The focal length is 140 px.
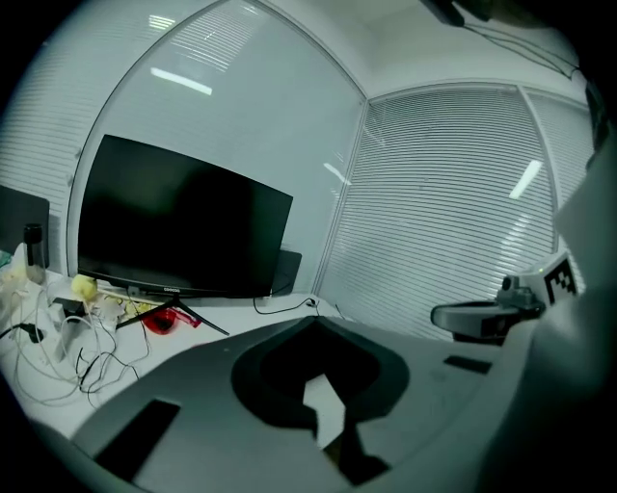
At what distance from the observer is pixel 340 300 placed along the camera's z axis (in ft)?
2.729

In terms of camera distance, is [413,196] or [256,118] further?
[413,196]

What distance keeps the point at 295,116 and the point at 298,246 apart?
70.2 centimetres

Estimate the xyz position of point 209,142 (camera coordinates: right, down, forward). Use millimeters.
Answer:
(-381, -388, 412)

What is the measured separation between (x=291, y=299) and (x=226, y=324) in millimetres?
391

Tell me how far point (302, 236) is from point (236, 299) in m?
0.466

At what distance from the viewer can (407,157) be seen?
0.668 m

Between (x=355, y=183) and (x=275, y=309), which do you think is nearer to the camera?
(x=275, y=309)

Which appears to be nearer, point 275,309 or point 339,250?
point 275,309

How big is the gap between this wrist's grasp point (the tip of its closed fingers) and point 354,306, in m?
0.756

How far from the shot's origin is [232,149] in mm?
478

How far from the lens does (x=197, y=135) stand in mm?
374

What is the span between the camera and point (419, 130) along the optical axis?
0.614 m

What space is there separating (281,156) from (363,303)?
2.817 feet

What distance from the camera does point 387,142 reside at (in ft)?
2.515

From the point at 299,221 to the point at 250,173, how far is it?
346 millimetres

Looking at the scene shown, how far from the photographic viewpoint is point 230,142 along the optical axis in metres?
0.464

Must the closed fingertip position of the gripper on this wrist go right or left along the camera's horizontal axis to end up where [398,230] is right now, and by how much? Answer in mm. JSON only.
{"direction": "right", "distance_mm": 432}

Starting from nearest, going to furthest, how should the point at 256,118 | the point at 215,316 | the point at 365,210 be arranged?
the point at 215,316
the point at 256,118
the point at 365,210

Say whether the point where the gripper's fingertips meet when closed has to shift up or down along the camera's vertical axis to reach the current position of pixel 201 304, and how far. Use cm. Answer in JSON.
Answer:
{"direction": "down", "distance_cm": 17.1}

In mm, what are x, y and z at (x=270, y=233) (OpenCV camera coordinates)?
(-134, -38, 466)

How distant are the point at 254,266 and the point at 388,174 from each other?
33.42 inches

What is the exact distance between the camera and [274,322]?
0.519 metres

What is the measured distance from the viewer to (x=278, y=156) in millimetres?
610

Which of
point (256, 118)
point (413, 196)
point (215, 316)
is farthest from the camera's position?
point (413, 196)

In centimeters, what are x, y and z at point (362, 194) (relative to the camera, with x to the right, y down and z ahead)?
(31.5, -31.9, 85.4)

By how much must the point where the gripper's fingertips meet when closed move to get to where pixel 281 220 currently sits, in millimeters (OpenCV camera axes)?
(-108, -138, 374)
